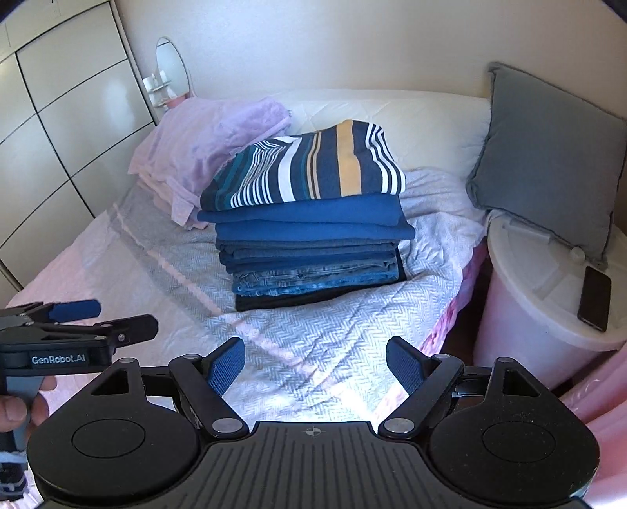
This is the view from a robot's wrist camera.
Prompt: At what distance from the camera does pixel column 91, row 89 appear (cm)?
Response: 138 centimetres

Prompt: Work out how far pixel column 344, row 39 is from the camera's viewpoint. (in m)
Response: 0.79 metres

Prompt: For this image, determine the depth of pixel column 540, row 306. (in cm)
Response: 48 centimetres

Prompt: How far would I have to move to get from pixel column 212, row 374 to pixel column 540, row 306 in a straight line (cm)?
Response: 66 centimetres

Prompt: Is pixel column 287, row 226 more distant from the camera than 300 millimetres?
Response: yes

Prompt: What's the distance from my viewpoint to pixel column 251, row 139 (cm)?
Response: 89 centimetres

